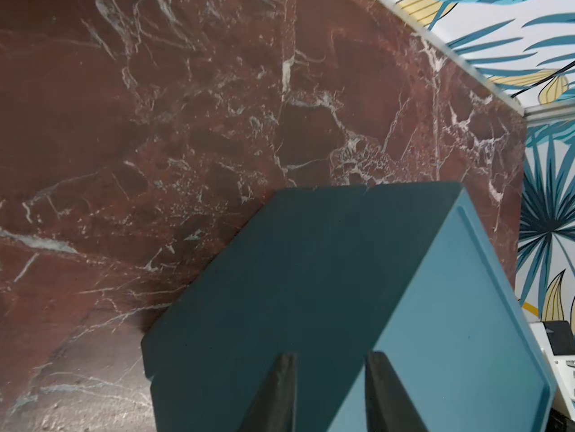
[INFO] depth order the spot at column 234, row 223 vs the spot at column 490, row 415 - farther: The spot at column 234, row 223.
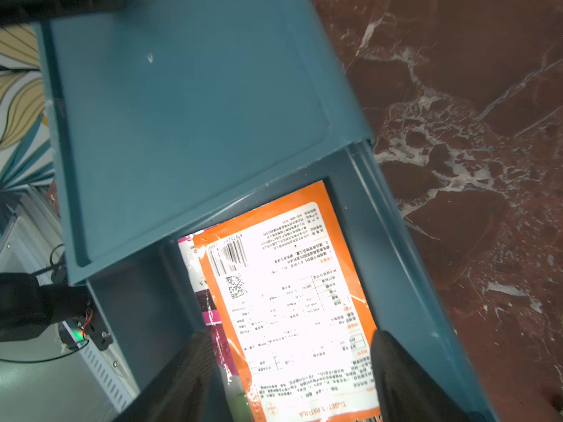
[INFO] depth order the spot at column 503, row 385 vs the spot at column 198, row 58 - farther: The spot at column 503, row 385.
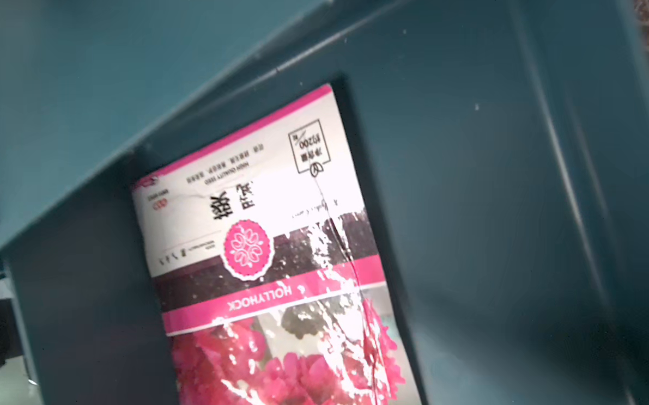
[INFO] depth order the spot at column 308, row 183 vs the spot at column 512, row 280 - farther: The spot at column 308, row 183.
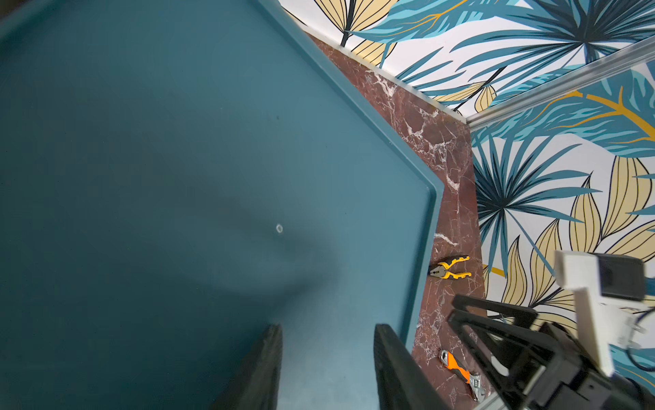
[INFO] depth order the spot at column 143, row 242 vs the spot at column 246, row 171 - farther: The spot at column 246, row 171.
